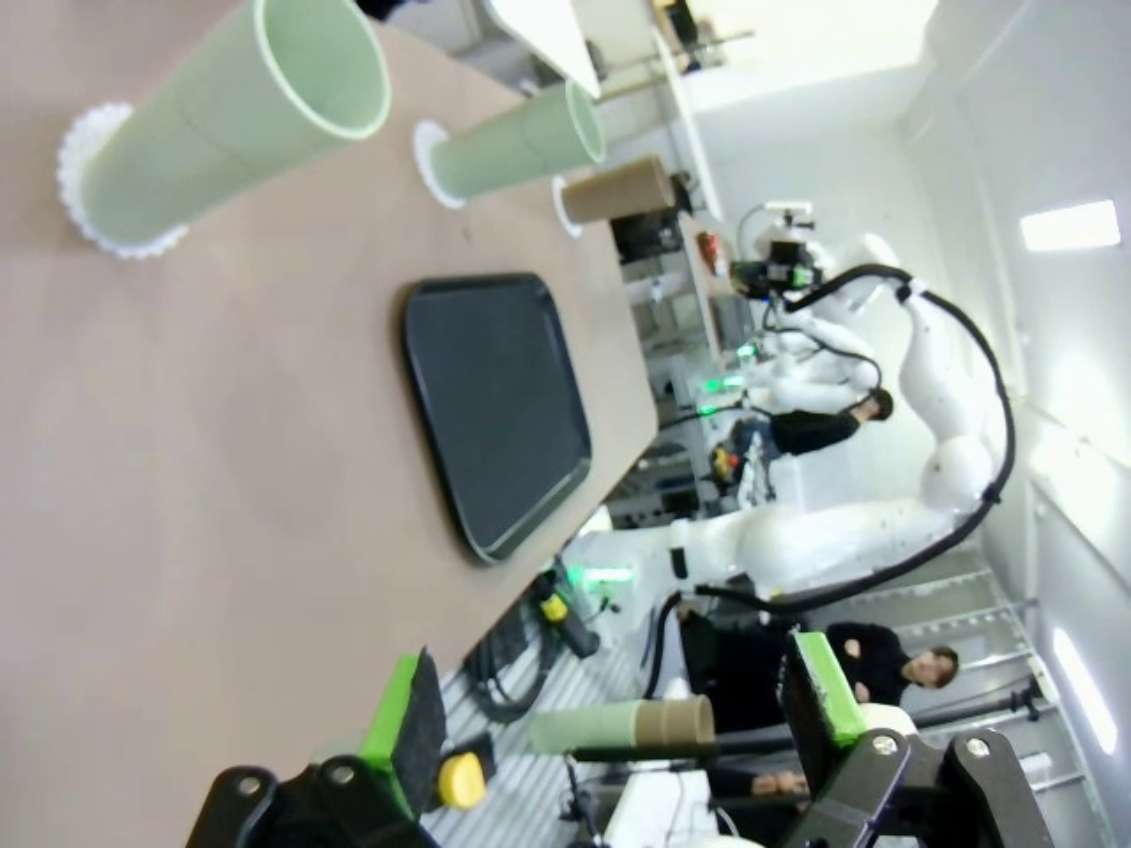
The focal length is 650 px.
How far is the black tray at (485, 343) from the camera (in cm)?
65.3
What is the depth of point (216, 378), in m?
0.337
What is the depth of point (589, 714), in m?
0.832
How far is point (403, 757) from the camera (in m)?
0.099
